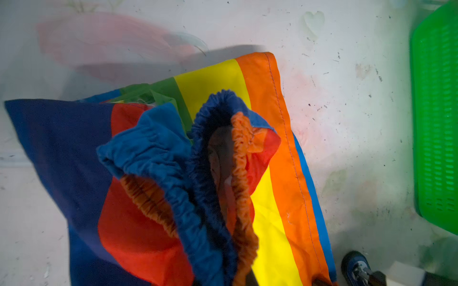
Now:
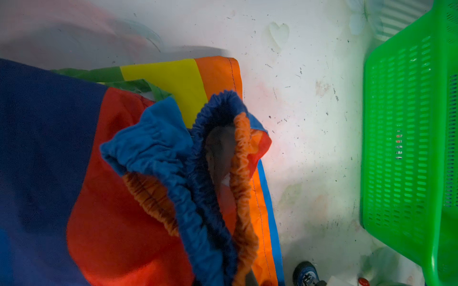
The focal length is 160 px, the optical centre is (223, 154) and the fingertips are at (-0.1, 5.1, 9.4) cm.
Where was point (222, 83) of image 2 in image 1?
[261, 78]
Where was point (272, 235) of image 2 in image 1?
[318, 222]
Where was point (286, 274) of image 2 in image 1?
[335, 263]
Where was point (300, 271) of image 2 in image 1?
[349, 261]
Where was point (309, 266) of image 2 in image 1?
[358, 255]
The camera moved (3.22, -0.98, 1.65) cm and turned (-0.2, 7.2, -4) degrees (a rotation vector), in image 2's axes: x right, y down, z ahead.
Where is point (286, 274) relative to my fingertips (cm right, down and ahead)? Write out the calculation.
In image 1: (335, 263)
Lens distortion: small, but non-square pixels can throw off triangulation
Depth ≈ 25.0 cm
Right of the camera ≈ 9.9 cm
Down from the camera ≈ 17.4 cm
From the fingertips = (right, down, depth) - fingertips = (9.9, 17.4, 25.0) - (-0.1, 5.1, 9.4) = (10.0, 12.3, 15.6) cm
If I closed now, would that point be between the fingertips? no
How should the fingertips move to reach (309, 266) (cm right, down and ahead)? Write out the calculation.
In image 1: (358, 255)
Lens distortion: small, but non-square pixels can throw off triangulation
Depth ≈ 25.4 cm
Right of the camera ≈ 13.7 cm
Down from the camera ≈ 16.4 cm
From the fingertips = (right, down, depth) - fingertips = (13.7, 16.4, 25.4) - (-0.1, 5.1, 9.4) = (13.8, 11.3, 16.0) cm
If I closed now, would that point be between the fingertips? no
